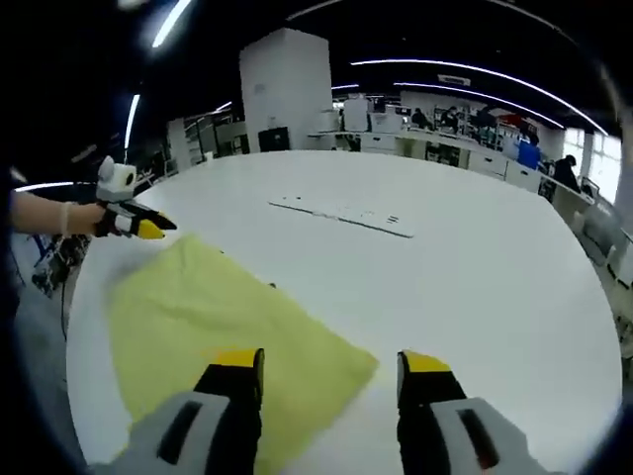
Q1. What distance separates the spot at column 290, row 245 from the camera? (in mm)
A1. 280 millimeters

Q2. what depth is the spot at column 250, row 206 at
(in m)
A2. 0.416 meters

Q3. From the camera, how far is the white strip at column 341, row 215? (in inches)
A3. 13.4 inches

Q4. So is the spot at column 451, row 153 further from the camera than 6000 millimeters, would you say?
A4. no

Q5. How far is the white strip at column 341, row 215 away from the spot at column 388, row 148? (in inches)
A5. 73.1 inches

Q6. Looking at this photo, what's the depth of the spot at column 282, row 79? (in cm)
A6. 197.5 centimeters

